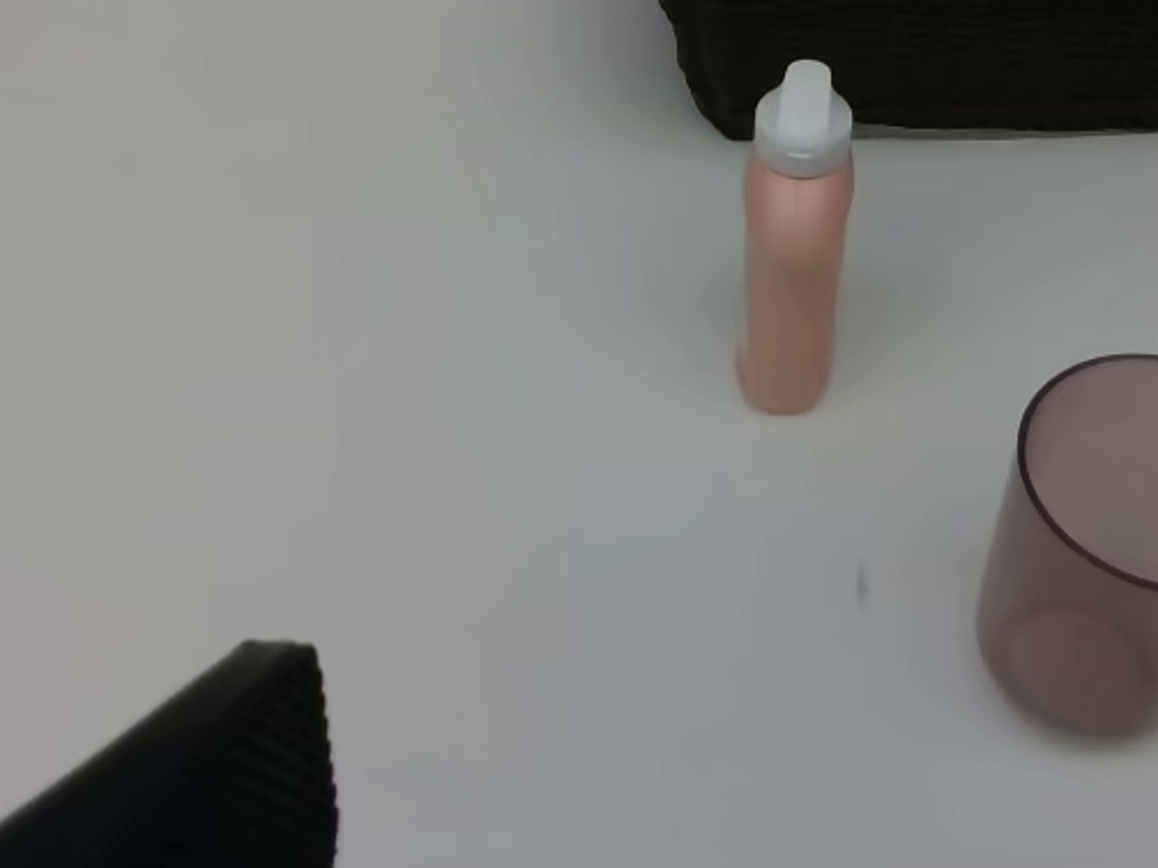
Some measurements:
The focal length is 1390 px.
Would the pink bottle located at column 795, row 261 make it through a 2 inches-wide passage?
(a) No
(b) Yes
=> b
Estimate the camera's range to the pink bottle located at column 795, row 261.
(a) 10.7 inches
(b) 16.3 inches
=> b
